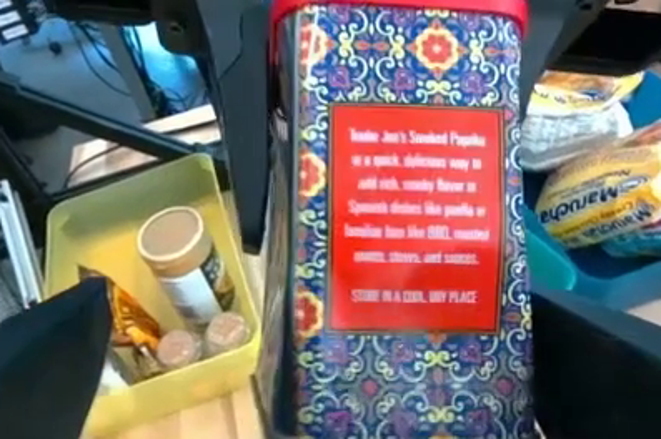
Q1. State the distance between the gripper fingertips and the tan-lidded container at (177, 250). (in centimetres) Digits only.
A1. 33.8

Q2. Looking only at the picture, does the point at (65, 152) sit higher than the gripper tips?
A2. yes

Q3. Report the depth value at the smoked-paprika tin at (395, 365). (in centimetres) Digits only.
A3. 8.4

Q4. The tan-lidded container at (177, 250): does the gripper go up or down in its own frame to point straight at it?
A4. down

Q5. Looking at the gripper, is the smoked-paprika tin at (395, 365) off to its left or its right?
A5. right

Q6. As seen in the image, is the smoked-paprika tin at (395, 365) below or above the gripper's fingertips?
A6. below

